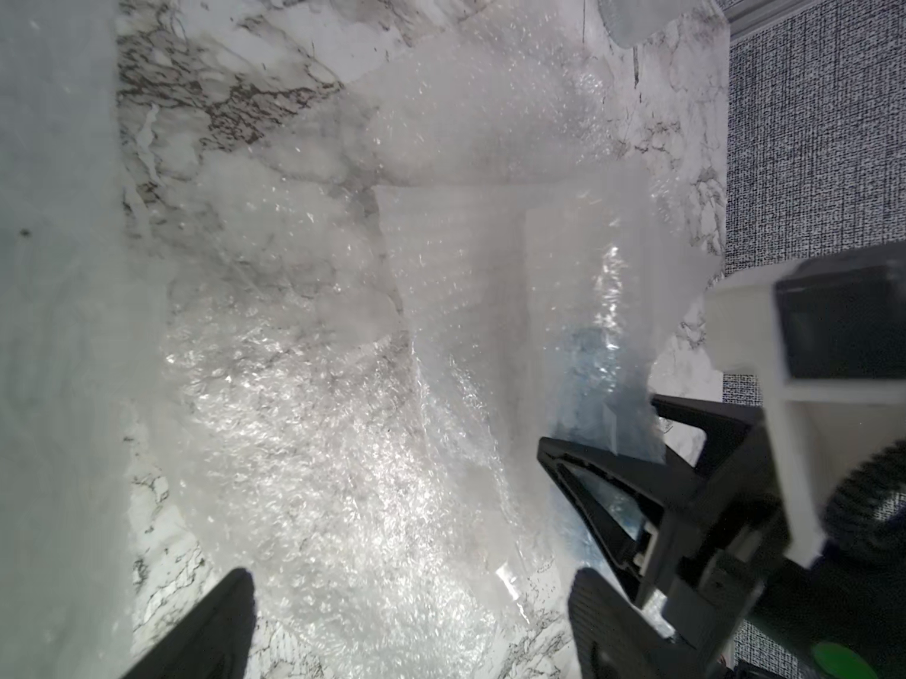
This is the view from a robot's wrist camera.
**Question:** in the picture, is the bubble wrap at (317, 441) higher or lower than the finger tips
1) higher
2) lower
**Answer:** 1

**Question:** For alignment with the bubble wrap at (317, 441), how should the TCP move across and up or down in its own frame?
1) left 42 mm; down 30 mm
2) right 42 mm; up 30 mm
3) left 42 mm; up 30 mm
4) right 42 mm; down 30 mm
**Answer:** 1

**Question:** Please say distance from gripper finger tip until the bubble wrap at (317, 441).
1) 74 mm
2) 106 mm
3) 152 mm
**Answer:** 2

